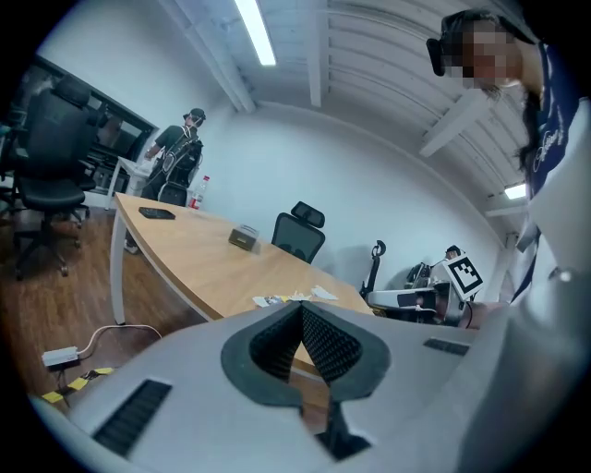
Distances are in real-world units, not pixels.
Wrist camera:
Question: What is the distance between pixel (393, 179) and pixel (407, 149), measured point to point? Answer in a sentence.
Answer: Pixel (407, 149) lies at a distance from pixel (393, 179) of about 0.53 meters.

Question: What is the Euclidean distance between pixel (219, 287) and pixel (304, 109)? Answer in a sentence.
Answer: The segment joining pixel (219, 287) and pixel (304, 109) has a length of 2.46 meters.

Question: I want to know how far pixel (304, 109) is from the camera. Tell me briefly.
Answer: Measured from the camera, pixel (304, 109) is 1.69 meters away.

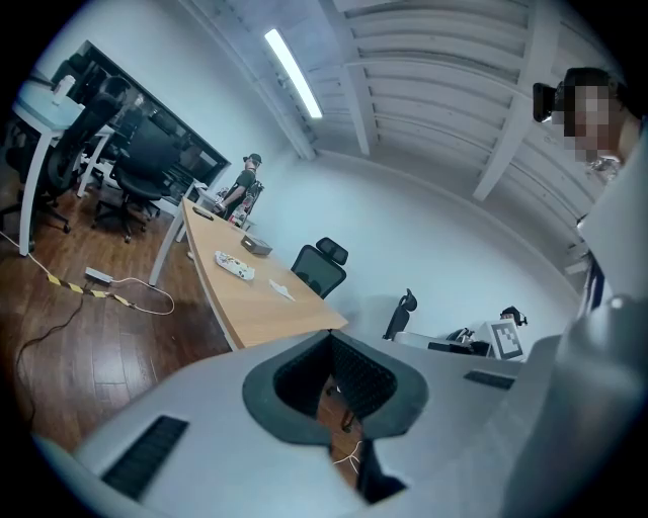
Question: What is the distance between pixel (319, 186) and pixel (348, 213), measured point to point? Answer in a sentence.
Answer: Pixel (348, 213) lies at a distance from pixel (319, 186) of about 0.78 meters.

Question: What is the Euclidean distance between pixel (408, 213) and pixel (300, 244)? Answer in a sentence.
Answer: The segment joining pixel (408, 213) and pixel (300, 244) has a length of 1.54 meters.

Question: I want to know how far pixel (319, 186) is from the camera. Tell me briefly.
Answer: Measured from the camera, pixel (319, 186) is 2.41 meters away.

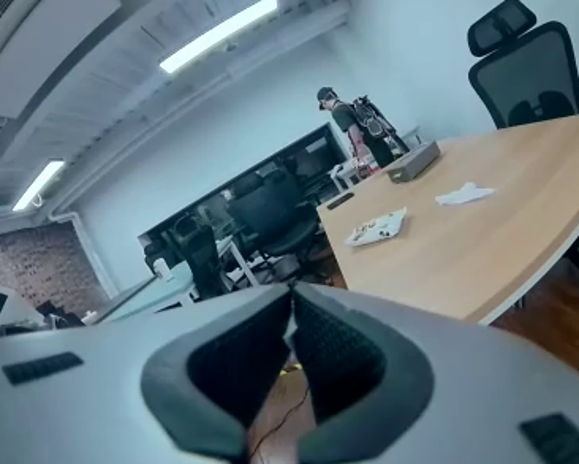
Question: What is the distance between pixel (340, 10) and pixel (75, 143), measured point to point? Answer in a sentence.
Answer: Pixel (75, 143) lies at a distance from pixel (340, 10) of about 4.09 meters.

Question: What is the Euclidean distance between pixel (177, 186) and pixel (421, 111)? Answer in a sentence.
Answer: The segment joining pixel (177, 186) and pixel (421, 111) has a length of 3.44 meters.

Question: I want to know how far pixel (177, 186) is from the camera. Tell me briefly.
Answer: Measured from the camera, pixel (177, 186) is 3.39 meters away.

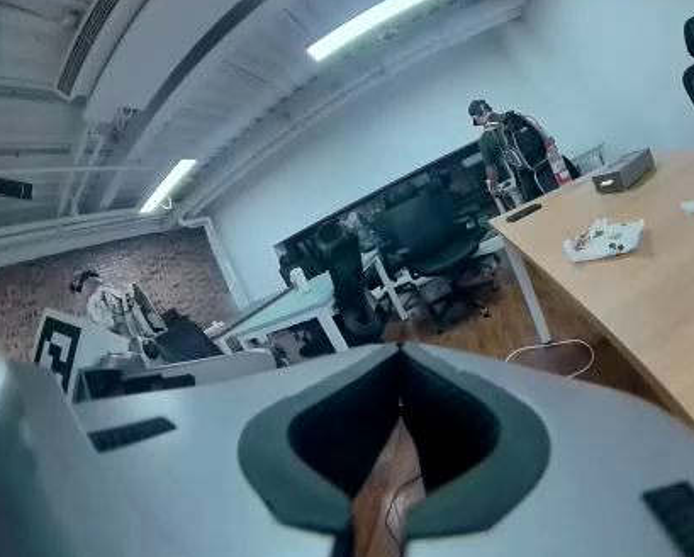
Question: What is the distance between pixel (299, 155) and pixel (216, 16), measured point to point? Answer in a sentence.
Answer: Pixel (216, 16) lies at a distance from pixel (299, 155) of about 2.30 meters.

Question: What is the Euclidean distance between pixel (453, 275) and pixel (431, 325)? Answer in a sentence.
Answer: The segment joining pixel (453, 275) and pixel (431, 325) has a length of 0.47 meters.

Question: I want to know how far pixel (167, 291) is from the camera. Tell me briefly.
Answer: Measured from the camera, pixel (167, 291) is 3.58 meters away.

